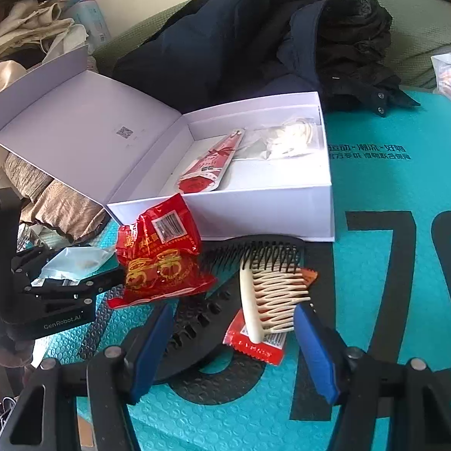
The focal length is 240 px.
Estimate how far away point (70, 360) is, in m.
0.18
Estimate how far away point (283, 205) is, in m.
0.17
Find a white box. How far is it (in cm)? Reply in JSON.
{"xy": [62, 116], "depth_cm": 23.5}
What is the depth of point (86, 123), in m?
0.25
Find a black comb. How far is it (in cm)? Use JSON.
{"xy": [277, 251], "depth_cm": 18.6}
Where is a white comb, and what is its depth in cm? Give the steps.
Location: (271, 295)
Edge pixels: (241, 303), (308, 296)
Apparent size = √((308 - 241)² + (303 - 296)²) = 67 px
Real size ≈ 4.6 cm
Distance from the camera = focal length · real size / apparent size = 240 · 4.6 / 67 = 16.5 cm
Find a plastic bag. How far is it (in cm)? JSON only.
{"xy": [73, 264], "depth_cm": 20.6}
